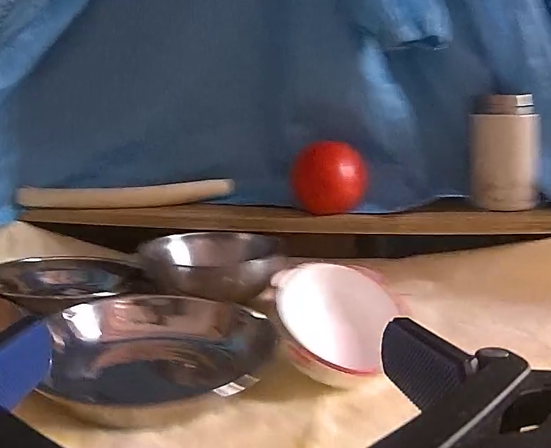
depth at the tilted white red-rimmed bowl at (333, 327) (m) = 0.308
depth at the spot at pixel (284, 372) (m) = 0.322
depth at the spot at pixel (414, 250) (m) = 0.495
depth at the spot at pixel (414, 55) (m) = 0.512
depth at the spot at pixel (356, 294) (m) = 0.332
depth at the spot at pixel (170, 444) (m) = 0.245
